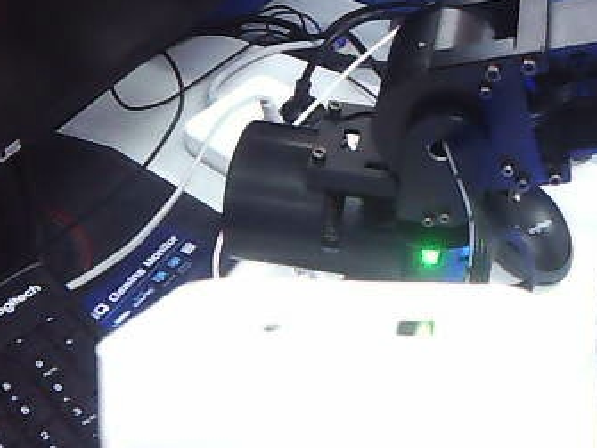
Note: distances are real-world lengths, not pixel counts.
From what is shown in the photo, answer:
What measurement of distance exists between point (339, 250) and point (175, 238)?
0.283 m

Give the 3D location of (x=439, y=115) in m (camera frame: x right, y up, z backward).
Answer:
(0.047, 0.037, -0.269)

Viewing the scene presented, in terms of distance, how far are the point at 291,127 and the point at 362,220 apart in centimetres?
4.8

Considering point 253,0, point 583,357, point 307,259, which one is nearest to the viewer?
point 307,259

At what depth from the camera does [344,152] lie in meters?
0.315

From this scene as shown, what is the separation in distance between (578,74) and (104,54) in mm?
301

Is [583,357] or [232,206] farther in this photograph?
[583,357]

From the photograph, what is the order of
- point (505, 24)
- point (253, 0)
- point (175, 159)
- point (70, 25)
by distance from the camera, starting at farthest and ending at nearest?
point (253, 0) > point (175, 159) > point (70, 25) > point (505, 24)

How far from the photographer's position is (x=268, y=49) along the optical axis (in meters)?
0.740

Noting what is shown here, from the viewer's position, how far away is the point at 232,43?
76.6 cm

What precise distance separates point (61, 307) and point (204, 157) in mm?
172

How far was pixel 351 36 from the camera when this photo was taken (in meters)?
0.748

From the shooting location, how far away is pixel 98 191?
62.1 centimetres

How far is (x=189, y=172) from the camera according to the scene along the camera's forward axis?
0.636 meters

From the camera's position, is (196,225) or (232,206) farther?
(196,225)

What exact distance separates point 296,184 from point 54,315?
0.262 m

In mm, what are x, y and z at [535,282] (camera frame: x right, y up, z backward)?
(166, -42, -557)

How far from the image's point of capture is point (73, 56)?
17.95 inches

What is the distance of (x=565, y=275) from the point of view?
22.28 inches

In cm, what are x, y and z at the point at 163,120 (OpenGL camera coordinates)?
(-11.2, 8.7, -69.5)

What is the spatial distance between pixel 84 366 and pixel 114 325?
0.043 meters

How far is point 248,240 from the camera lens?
0.334 m

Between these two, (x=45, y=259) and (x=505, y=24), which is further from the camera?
(x=45, y=259)
